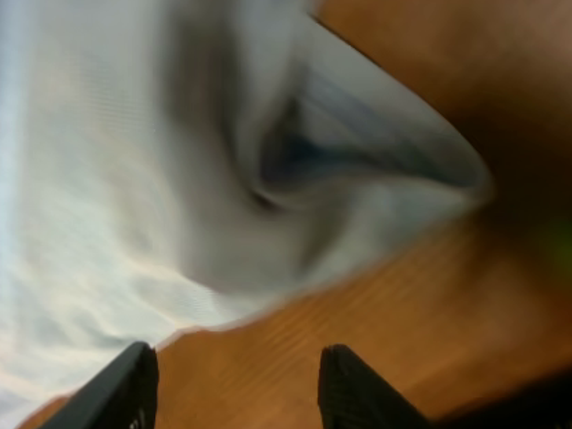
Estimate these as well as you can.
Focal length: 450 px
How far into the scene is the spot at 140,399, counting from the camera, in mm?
It's about 81 mm away.
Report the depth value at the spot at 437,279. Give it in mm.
Maybe 142 mm.
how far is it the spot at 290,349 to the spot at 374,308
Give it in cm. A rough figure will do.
It comes to 4 cm.
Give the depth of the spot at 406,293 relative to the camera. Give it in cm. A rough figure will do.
Around 15 cm.
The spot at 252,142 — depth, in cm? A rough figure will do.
About 11 cm from the camera.
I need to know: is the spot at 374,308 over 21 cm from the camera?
no
